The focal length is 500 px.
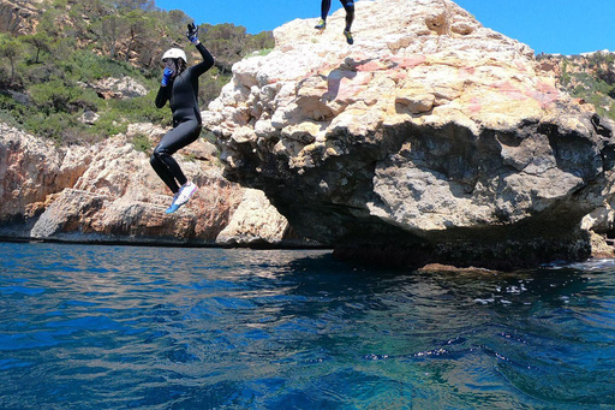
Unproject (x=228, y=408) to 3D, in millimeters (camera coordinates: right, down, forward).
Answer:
(-488, 1242, 3161)

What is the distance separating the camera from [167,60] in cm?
650

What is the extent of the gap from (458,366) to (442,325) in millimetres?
1417

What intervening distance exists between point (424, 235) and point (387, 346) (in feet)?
15.6

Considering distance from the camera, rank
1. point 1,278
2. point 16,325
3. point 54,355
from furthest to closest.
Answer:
point 1,278, point 16,325, point 54,355

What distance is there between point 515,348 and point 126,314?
13.1 ft

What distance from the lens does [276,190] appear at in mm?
12378

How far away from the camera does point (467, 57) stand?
30.4 ft

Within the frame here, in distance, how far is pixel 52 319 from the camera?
5186mm

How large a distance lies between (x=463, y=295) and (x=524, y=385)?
3876 millimetres

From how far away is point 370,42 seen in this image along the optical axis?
9.81 m

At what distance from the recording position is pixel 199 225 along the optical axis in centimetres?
2122

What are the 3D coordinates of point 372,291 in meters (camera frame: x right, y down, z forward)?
(0.98, 1.29, 7.72)

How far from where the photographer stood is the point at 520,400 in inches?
132

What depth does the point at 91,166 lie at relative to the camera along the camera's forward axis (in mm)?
21612

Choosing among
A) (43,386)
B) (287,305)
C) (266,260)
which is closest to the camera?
(43,386)

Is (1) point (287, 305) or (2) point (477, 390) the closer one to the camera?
(2) point (477, 390)

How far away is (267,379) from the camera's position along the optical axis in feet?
12.1

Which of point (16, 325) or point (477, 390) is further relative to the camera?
point (16, 325)

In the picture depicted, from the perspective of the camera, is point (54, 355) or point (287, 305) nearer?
point (54, 355)

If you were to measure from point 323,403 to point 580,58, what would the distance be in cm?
6199

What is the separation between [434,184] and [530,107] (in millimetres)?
1946

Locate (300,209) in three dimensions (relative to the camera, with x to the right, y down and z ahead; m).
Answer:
(-0.18, 0.10, 12.65)
